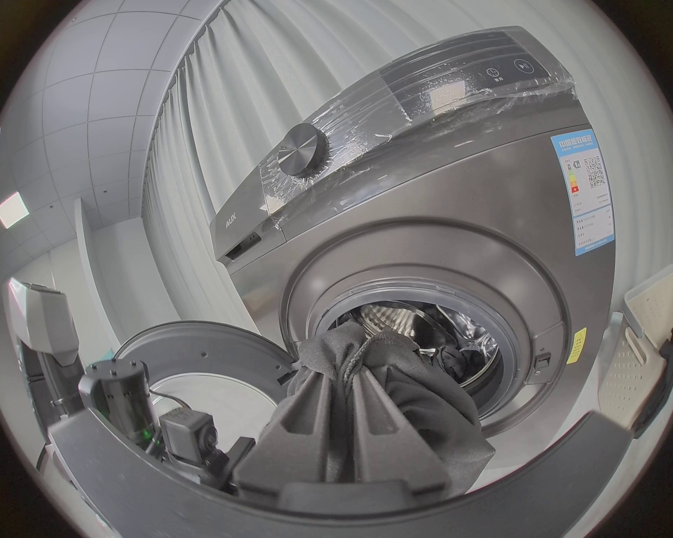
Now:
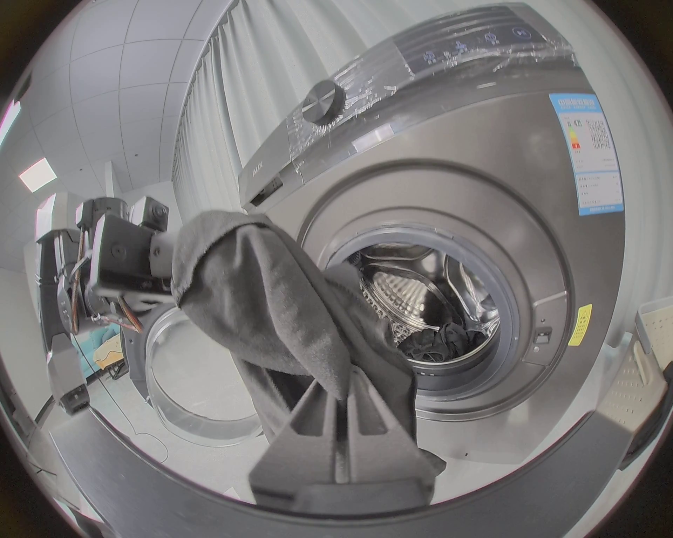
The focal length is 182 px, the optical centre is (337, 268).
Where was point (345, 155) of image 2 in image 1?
[332, 212]
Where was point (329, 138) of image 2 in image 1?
[312, 192]
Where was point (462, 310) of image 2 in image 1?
[453, 329]
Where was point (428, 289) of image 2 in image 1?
[416, 315]
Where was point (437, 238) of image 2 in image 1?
[438, 294]
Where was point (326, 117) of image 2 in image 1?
[307, 168]
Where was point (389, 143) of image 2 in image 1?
[382, 199]
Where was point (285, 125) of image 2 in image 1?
[258, 173]
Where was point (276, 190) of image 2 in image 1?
[254, 244]
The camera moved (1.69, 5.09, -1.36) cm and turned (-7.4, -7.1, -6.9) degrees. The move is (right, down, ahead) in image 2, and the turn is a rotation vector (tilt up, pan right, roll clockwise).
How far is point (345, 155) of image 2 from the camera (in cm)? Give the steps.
Same point in image 1: (332, 212)
Lens distortion: too large to triangulate
Estimated depth ≈ 19.7 cm
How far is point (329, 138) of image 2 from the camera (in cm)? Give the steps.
Same point in image 1: (312, 192)
Lens distortion: too large to triangulate
Estimated depth ≈ 19.5 cm
